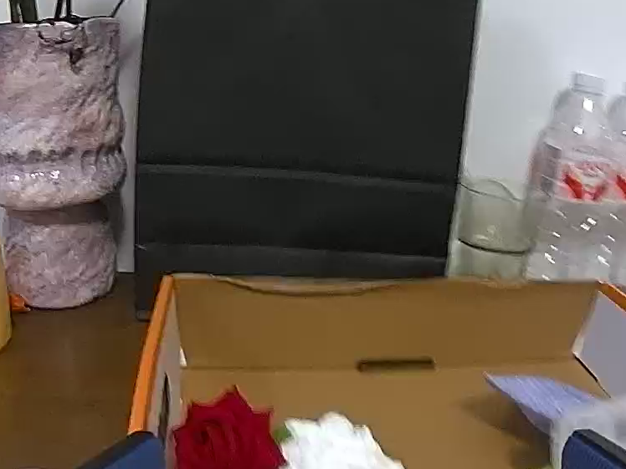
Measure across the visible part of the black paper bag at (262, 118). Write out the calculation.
Physical span ≈ 25.0 cm
Edges: (136, 108), (464, 135)
Span in pixels = √((464 − 136)² + (135 − 108)²) = 329 px
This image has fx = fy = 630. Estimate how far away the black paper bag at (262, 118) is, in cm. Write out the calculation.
Depth = focal length × physical span / span in pixels = 630 × 25.0 / 329 = 47.9 cm
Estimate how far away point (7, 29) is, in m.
0.381
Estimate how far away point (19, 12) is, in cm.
38.3
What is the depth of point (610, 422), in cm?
29.5
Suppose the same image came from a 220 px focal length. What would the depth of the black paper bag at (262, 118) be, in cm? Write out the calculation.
Depth = focal length × physical span / span in pixels = 220 × 25.0 / 329 = 16.7 cm
